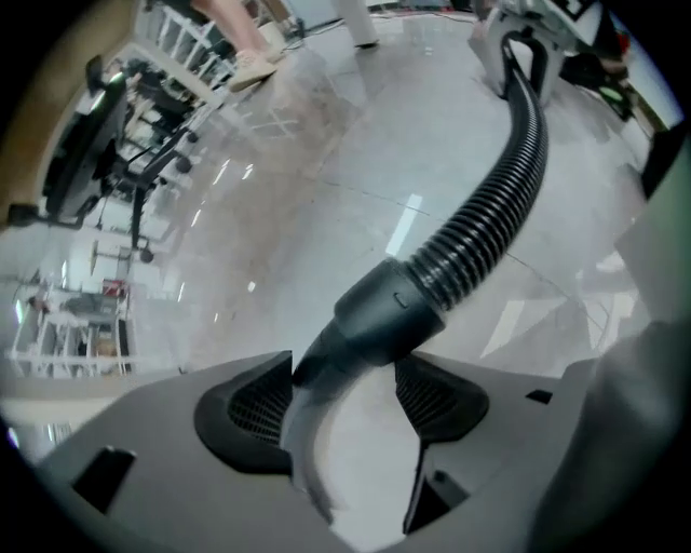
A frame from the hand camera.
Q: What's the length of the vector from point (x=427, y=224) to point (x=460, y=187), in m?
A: Somewhere around 0.046m.
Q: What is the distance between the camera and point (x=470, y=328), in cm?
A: Approximately 9.2cm.
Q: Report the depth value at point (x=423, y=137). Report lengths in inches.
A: It's 4.9in away.
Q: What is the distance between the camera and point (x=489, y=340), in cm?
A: Close to 8.6cm.
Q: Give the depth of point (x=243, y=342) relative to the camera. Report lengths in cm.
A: Looks like 15.7cm.
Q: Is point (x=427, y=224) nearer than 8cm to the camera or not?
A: no
